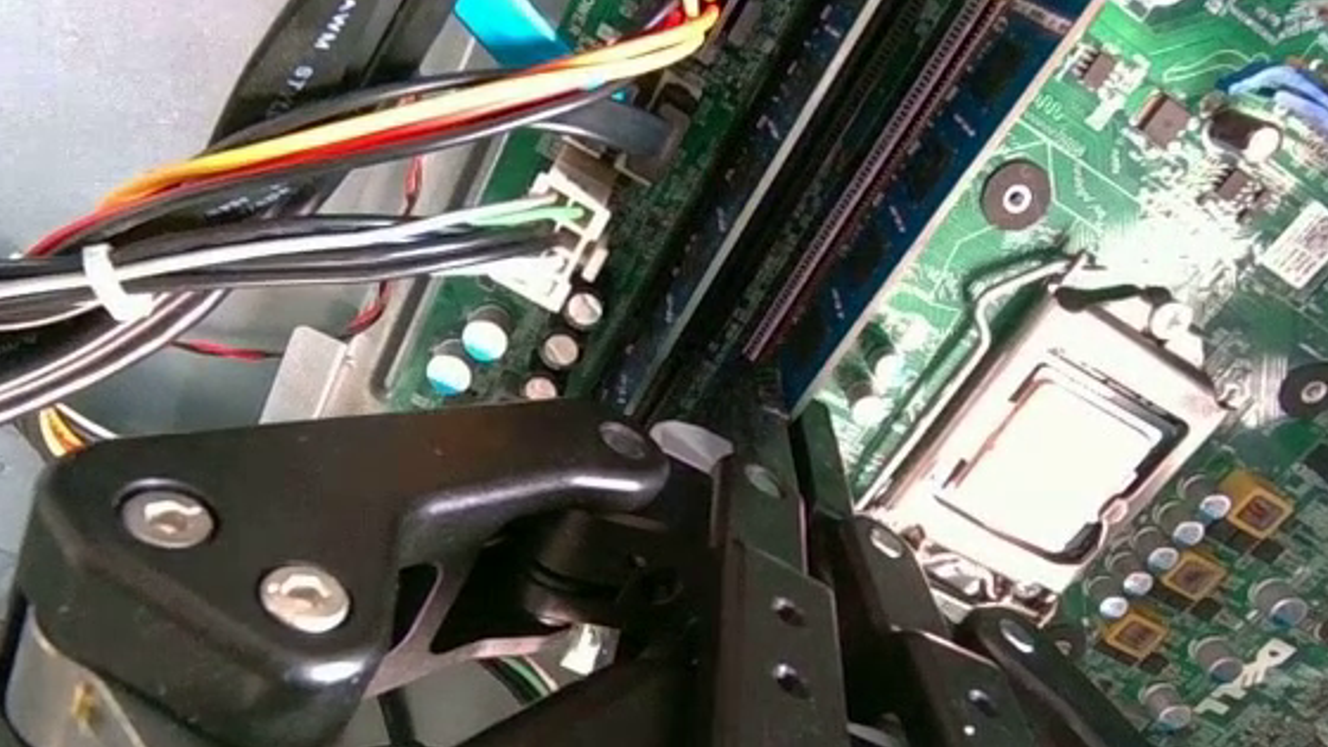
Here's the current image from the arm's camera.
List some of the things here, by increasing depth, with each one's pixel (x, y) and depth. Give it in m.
1. white cable tie: [100, 273]; 0.107 m
2. white plastic connector: [575, 176]; 0.143 m

